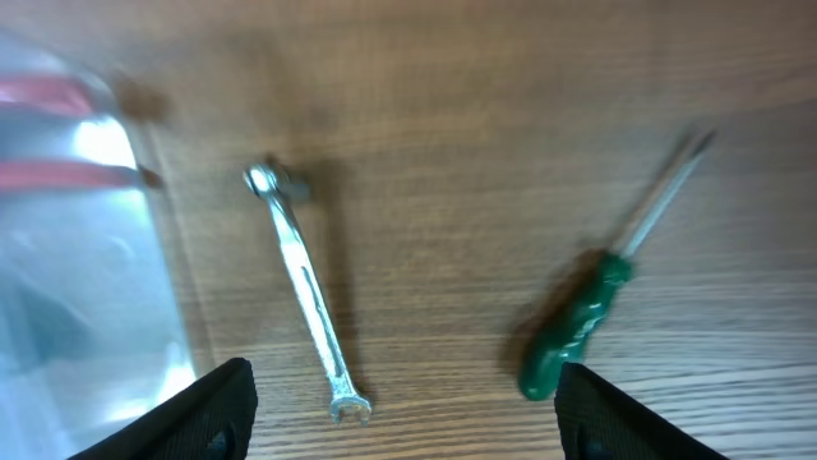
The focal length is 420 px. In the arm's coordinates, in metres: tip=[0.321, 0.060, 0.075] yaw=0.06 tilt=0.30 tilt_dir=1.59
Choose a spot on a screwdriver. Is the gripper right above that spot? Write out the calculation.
Screwdriver: pixel (557, 345)
Going straight down, the gripper lands at: (403, 279)
Offset right in the image ≈ 0.069 m
Offset up in the image ≈ -0.029 m
Image right, in the arm's axes = (cos(yaw), sin(yaw)) = (cos(0.06), sin(0.06)) = (0.998, 0.060)
Image up, in the arm's axes = (-sin(yaw), cos(yaw)) = (-0.060, 0.998)
Move = offset right × image right + offset up × image up = 0.069 × (0.998, 0.060) + (-0.029) × (-0.060, 0.998) = (0.071, -0.025) m
New position = tip + move = (0.321, 0.060) + (0.071, -0.025) = (0.392, 0.035) m
Length of the move = √(0.071² + (-0.025)²) = 0.075 m
Lined up (within 0.02 m)? 0.075 ≥ 0.02, so no
